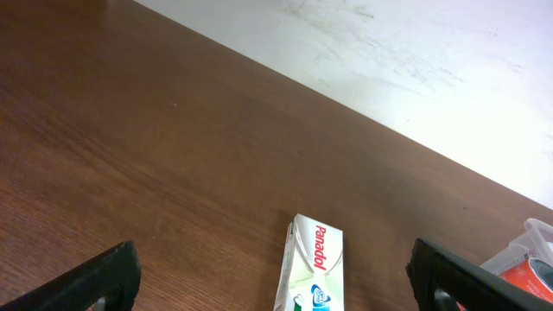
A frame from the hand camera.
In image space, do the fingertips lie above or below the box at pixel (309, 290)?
above

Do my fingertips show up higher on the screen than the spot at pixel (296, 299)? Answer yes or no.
yes

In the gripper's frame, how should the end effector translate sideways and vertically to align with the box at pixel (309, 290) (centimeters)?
3 to the right, 12 down

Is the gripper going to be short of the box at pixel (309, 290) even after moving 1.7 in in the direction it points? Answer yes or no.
yes

